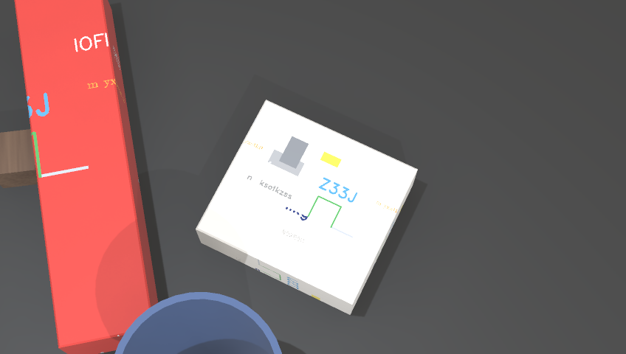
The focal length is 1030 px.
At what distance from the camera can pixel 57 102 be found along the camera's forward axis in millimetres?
512

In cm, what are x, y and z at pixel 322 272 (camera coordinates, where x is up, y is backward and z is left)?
(-4.6, -49.4, -0.5)

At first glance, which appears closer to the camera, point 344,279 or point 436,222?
point 344,279

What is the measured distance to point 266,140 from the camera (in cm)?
51.4

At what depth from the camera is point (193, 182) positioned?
1.765 ft

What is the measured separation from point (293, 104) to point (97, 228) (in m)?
0.13

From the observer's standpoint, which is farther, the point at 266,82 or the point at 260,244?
the point at 266,82

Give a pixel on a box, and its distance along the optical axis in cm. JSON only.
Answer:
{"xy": [306, 206], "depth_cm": 50.4}

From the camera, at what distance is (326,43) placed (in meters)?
0.56

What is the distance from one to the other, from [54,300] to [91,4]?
155 mm

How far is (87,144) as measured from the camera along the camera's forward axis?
1.658 feet

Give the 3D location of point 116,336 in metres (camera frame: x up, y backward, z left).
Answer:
(-0.074, -0.477, 0.092)

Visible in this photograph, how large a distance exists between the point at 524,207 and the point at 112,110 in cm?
21.7

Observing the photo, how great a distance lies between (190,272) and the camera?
1.716 ft

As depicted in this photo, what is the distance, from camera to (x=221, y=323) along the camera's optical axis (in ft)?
1.48

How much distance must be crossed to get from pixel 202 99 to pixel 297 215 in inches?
3.72

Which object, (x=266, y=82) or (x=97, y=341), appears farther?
(x=266, y=82)

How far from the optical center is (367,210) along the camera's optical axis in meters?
0.50
